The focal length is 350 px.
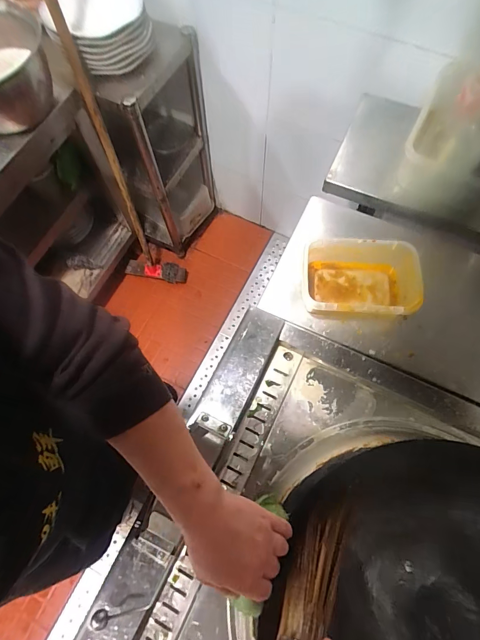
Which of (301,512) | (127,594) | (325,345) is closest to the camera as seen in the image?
(301,512)

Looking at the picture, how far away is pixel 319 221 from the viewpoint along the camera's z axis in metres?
0.776

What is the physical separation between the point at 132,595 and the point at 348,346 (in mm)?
538

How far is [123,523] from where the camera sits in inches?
49.20

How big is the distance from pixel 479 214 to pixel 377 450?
2.071 ft

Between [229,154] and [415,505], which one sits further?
[229,154]

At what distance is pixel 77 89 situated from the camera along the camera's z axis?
0.907m

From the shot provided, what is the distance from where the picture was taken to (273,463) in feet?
2.044

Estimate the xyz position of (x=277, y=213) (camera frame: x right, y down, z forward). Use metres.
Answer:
(0.167, -0.481, 1.559)

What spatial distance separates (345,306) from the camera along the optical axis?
0.619 metres

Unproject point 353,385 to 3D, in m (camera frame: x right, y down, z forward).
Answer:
(0.220, 0.127, 0.669)

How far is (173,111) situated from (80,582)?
173.5 cm

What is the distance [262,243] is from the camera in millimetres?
1672

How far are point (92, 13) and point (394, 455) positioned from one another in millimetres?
1294

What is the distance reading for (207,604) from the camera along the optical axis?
553 millimetres

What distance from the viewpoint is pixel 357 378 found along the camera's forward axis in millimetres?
668

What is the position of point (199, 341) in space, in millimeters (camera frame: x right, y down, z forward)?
(-180, 94, 1526)

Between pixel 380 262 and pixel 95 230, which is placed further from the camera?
pixel 95 230

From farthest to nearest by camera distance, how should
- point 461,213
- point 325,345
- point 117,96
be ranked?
point 117,96
point 461,213
point 325,345

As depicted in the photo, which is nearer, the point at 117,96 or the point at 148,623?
the point at 148,623

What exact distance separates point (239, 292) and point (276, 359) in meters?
0.923

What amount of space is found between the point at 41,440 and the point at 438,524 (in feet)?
1.775

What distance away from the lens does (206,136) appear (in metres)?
1.325
